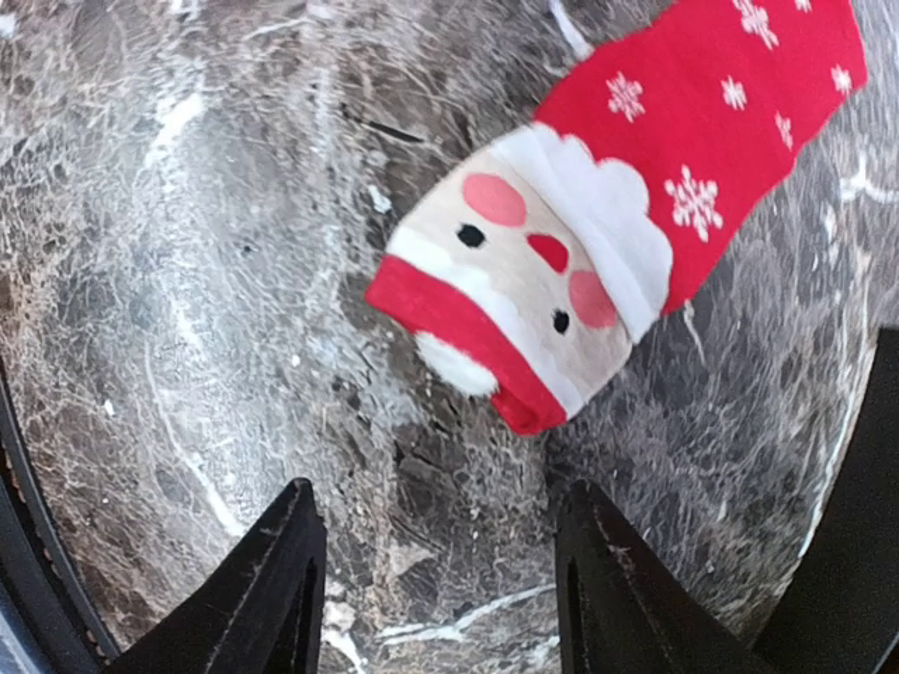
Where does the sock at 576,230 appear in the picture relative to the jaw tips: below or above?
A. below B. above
B
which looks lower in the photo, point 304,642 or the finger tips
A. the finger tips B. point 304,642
B
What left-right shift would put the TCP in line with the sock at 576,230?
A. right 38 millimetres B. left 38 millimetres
A
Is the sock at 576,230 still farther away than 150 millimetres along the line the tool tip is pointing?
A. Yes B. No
B
